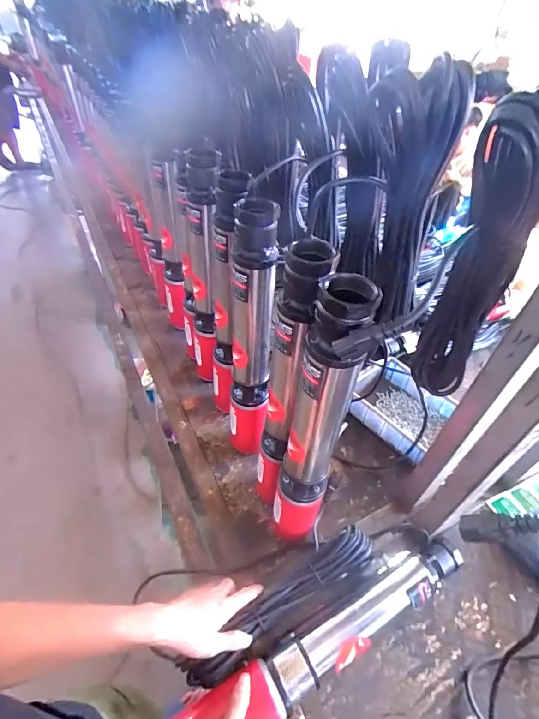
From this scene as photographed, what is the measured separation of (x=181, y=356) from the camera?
103.7 cm

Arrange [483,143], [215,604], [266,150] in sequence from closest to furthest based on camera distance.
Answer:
[483,143] < [215,604] < [266,150]

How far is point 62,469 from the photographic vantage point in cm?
181.3

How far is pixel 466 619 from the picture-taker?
0.613m

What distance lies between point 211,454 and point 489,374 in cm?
55.7

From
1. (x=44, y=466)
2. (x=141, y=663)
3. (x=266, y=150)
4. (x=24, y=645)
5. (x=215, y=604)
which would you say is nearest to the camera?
(x=24, y=645)

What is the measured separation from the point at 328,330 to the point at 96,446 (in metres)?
1.832

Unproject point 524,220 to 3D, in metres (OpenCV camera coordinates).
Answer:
(0.229, -0.125, 0.331)

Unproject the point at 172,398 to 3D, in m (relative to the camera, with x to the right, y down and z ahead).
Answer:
(-0.231, 0.093, 0.876)

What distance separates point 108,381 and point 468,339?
82.29 inches

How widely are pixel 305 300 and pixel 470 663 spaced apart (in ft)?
2.062

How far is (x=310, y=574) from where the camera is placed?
60.0 cm

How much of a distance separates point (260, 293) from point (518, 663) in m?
0.699

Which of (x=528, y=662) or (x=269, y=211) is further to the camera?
(x=528, y=662)

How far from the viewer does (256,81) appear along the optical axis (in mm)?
590

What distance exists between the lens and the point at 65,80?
4.740ft

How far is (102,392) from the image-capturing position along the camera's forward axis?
6.918 feet

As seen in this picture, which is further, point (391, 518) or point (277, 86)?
point (391, 518)

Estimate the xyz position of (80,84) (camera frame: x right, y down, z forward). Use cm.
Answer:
(-66.4, -96.4, 129.1)

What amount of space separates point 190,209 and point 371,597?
70.3cm

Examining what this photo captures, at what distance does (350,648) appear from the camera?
53.4 centimetres

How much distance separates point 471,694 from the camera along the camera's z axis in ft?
1.800

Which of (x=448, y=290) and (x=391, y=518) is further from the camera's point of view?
(x=391, y=518)
